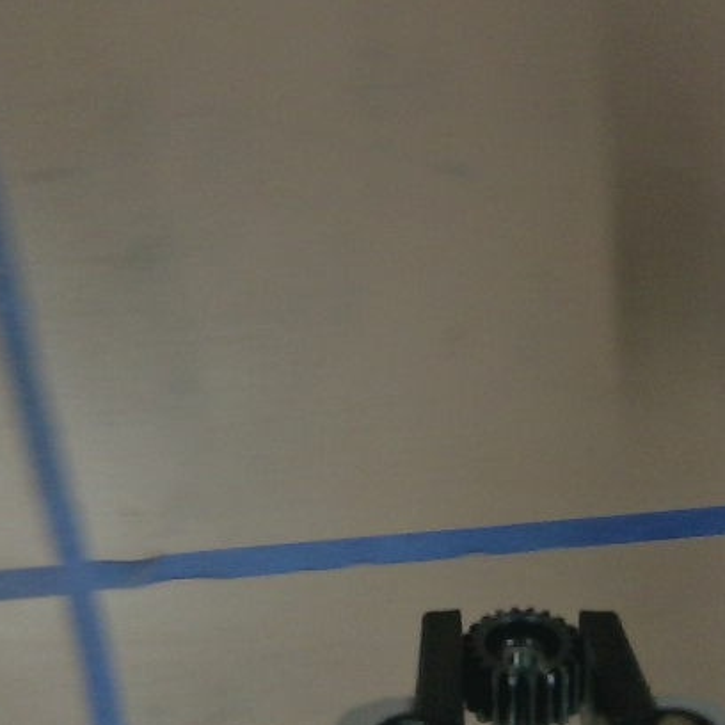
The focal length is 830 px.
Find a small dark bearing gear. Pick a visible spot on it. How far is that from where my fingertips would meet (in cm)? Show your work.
Where the fingertips would meet: at (519, 663), depth: about 16.0 cm
Small dark bearing gear: at (523, 672), depth: about 13.2 cm
Forward = object depth - fingertip depth = 13.2 - 16.0 = -2.8 cm
Right of the fingertips: about -0.1 cm
Down from the fingertips: about -0.9 cm
Distance = sqrt(forward^2 + right^2 + down^2) = sqrt((-2.8)^2 + (-0.1)^2 + (-0.9)^2) = 2.9 cm
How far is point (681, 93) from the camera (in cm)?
23.7
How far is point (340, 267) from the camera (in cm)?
24.1
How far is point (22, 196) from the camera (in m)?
0.230
